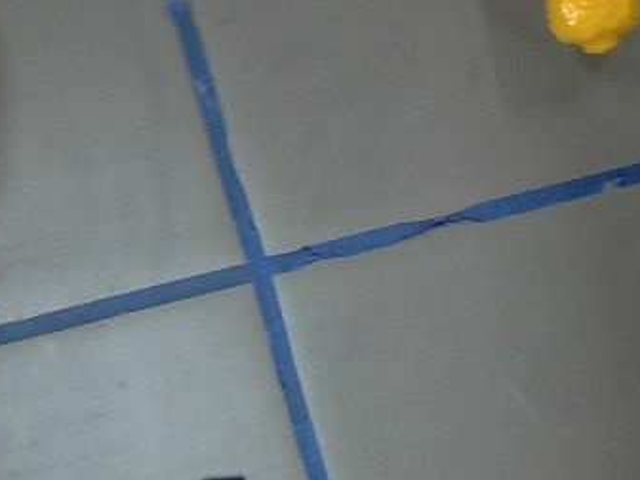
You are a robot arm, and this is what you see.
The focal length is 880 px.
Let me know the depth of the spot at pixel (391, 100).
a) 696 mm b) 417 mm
b) 417 mm
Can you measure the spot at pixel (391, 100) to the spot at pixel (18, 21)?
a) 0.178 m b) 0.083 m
a) 0.178 m
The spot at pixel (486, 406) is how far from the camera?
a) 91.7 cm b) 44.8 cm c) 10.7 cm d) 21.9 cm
b) 44.8 cm
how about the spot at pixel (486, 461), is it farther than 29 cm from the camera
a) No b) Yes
b) Yes
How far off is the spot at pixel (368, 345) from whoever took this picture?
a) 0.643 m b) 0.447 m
b) 0.447 m
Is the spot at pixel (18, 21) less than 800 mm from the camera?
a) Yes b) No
a) Yes
